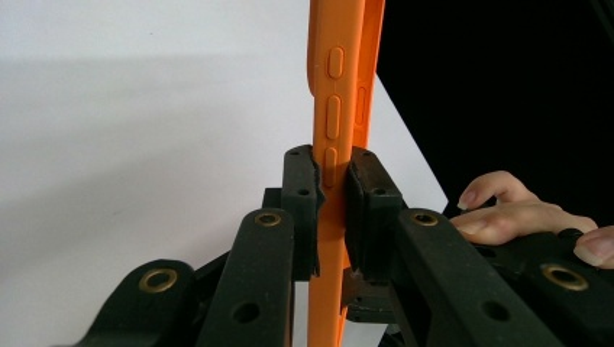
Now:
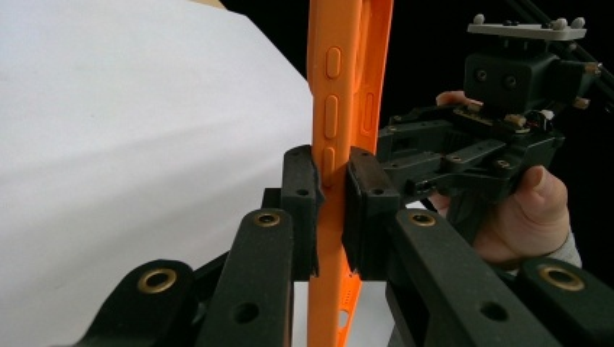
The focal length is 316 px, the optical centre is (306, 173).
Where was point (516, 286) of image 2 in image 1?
on the gripper
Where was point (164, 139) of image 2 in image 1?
[217, 73]
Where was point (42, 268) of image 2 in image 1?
[100, 190]
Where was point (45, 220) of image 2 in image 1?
[104, 140]
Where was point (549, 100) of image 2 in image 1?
moved
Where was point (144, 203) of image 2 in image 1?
[194, 139]
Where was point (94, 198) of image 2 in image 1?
[149, 126]
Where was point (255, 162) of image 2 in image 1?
[299, 115]
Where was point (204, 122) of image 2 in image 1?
[257, 61]
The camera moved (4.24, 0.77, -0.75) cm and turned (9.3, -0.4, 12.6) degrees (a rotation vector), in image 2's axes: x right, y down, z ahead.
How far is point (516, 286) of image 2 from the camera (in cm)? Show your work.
In image 1: it moves with the camera, so can't triangulate
Estimated depth ≈ 6.1 cm
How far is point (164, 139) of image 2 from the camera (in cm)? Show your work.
In image 1: (217, 73)
Lens distortion: small
Corrected for the turn = (217, 73) rotated by (-9.3, 0.4, -12.6) degrees = (209, 147)
Parallax in x = 209 - 164 = 45 px
Pixels from centre = 209 - 306 = -97 px
Depth = (focal length * move right - pixels from centre * move ahead) / parallax = (316 * 4.24 - (-97) * (-0.75)) / 45 = (1339.84 - 72.75) / 45 = 1267.09 / 45 = 28.2 cm
